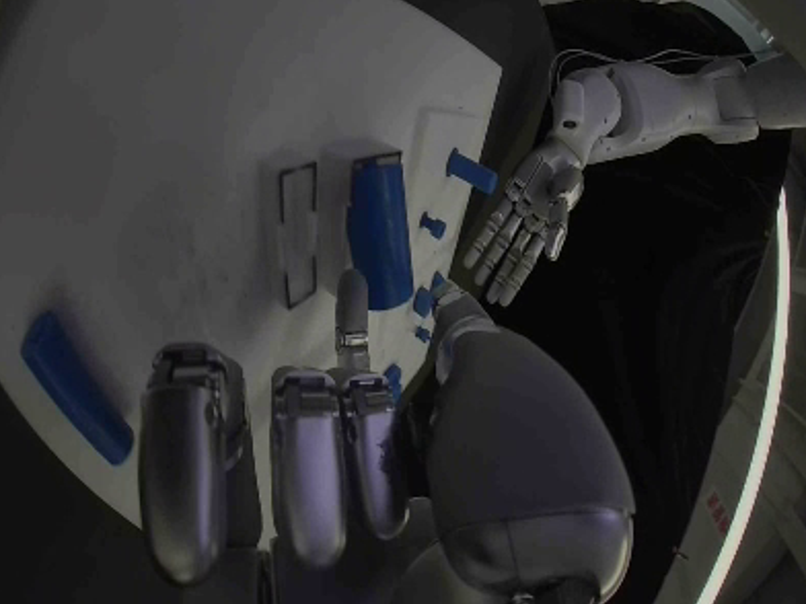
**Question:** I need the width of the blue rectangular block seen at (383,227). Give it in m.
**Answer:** approx. 0.029 meters

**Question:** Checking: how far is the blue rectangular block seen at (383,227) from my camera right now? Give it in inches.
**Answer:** approx. 4.9 inches

